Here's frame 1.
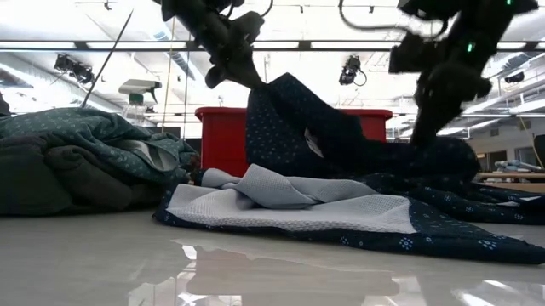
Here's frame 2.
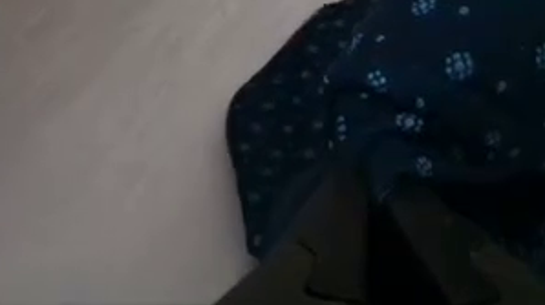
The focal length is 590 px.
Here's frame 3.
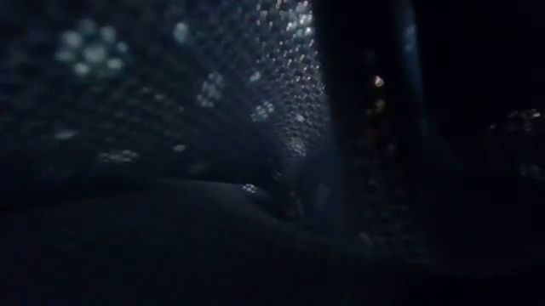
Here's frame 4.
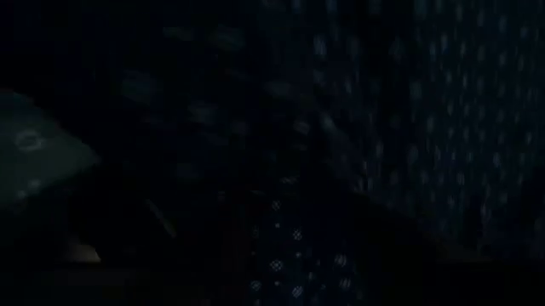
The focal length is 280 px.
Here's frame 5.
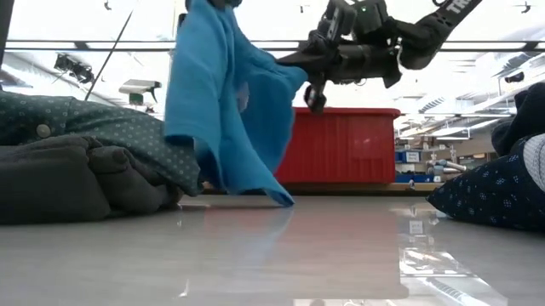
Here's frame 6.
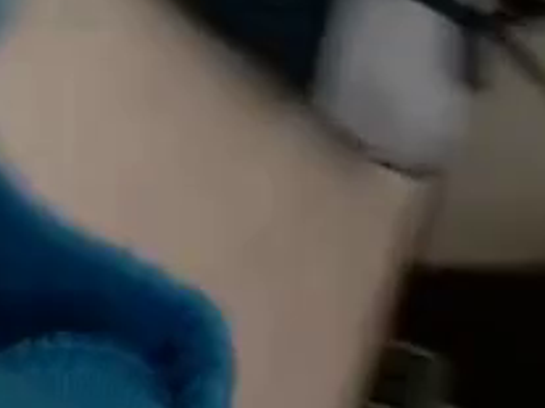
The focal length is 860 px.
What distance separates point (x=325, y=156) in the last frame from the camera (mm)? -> 540
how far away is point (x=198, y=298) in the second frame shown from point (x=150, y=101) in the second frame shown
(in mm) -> 111
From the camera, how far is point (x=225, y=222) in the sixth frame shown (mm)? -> 482
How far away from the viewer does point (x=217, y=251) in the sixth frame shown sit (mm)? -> 477
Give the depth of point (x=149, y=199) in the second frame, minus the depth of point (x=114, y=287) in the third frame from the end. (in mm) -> 286
